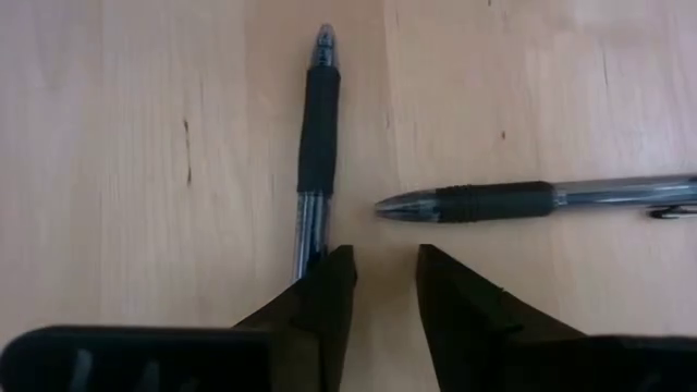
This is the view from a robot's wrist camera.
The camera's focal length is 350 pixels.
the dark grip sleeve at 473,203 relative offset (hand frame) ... Right by 0.024 m, up by 0.020 m, back by 0.003 m
